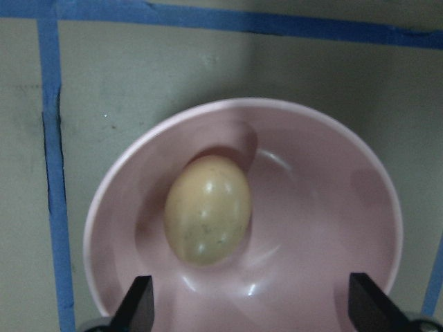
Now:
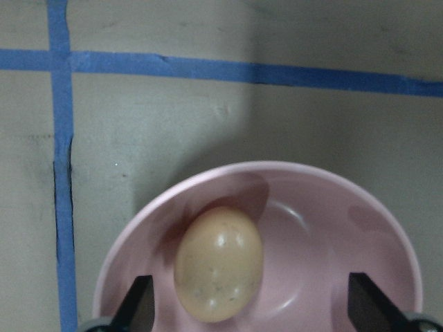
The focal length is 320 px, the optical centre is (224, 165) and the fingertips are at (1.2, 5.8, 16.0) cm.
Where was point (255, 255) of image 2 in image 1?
[243, 200]
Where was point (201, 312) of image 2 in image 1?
[190, 255]
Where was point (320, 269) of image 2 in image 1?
[307, 219]
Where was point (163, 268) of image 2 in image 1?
[154, 217]
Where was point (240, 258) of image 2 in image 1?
[228, 202]
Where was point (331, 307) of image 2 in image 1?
[318, 257]
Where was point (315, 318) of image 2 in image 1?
[302, 268]
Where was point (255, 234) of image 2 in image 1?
[244, 180]
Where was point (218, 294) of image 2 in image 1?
[207, 236]
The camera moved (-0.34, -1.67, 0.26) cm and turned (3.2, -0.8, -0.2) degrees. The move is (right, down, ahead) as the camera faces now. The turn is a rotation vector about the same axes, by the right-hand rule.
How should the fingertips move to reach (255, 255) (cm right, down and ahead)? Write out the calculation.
In image 1: (243, 200)
Lens distortion: small
With the camera's turn undone = (243, 200) rotated by (-3.2, 0.8, 0.2) degrees = (247, 218)
Shift in y = 218 - 255 = -37 px
Pixels from centre = 218 - 165 = 53 px
Depth = (focal length * move down - pixels from centre * move ahead) / shift = (320 * (-1.67) - 53 * 0.26) / (-37) = (-534.4 - 13.78) / (-37) = -548.18 / (-37) = 14.8 cm
Right of the camera = (x - centre x) * depth / focal length = (255 - 224) * 14.8 / 320 = 1.4 cm
Down from the camera = (y - centre y) * depth / focal length = (255 - 165) * 14.8 / 320 = 4.2 cm
Offset = (right, down, depth) - fingertips = (1.4, 4.2, 14.8) - (1.2, 5.8, 16.0) = (0.2, -1.6, -1.2) cm
Would closing now pinch that exact spot? maybe
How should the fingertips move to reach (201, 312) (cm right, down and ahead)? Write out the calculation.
In image 1: (190, 255)
Lens distortion: small
With the camera's turn undone = (190, 255) rotated by (-3.2, 0.8, 0.2) degrees = (194, 274)
Shift in y = 274 - 312 = -38 px
Pixels from centre = 274 - 165 = 109 px
Depth = (focal length * move down - pixels from centre * move ahead) / shift = (320 * (-1.67) - 109 * 0.26) / (-38) = (-534.4 - 28.34) / (-38) = -562.74 / (-38) = 14.8 cm
Right of the camera = (x - centre x) * depth / focal length = (201 - 224) * 14.8 / 320 = -1.1 cm
Down from the camera = (y - centre y) * depth / focal length = (312 - 165) * 14.8 / 320 = 6.8 cm
Offset = (right, down, depth) - fingertips = (-1.1, 6.8, 14.8) - (1.2, 5.8, 16.0) = (-2.3, 1.0, -1.2) cm
Would closing now pinch that exact spot? maybe
